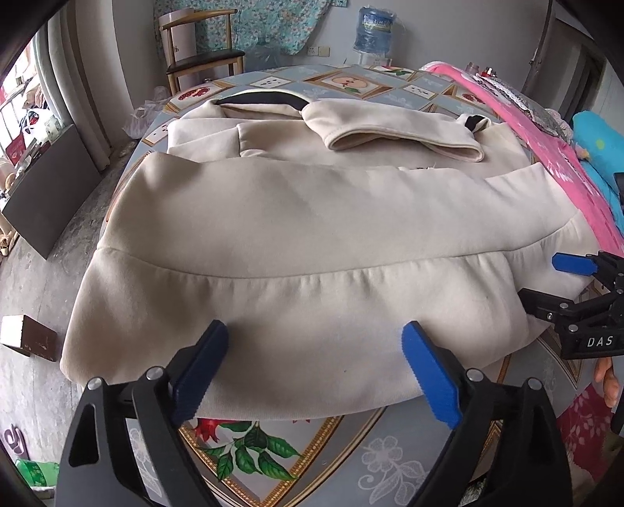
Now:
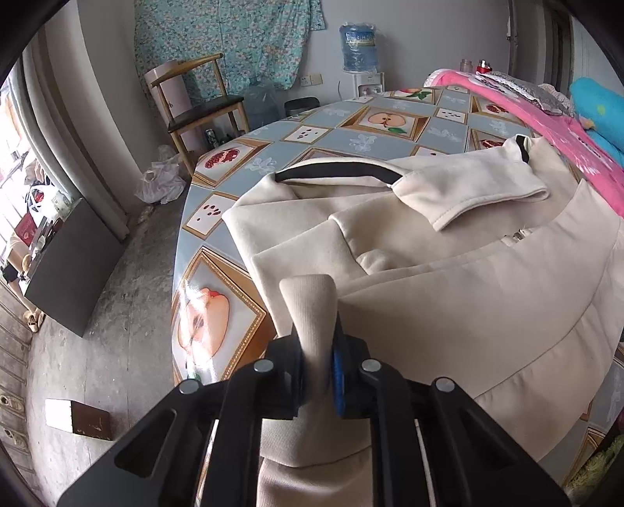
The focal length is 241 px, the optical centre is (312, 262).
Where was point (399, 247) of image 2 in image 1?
[287, 154]
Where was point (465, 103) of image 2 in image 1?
[441, 87]
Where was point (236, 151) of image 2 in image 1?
[207, 89]
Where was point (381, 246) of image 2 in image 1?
[271, 151]
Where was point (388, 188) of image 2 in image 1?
[301, 116]
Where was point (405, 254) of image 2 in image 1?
[288, 157]
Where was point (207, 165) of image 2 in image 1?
[180, 97]
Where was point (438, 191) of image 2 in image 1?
[340, 118]
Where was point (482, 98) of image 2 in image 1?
[464, 88]
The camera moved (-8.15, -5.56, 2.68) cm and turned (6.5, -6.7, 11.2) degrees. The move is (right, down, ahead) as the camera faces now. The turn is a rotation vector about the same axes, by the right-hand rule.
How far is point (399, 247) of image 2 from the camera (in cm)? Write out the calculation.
In image 1: (287, 154)
Lens distortion: too large to triangulate
Depth by eye ≈ 17.8 cm
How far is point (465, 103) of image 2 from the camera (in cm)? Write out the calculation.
In image 1: (441, 87)
Lens distortion: too large to triangulate
Depth by eye ≈ 36.8 cm
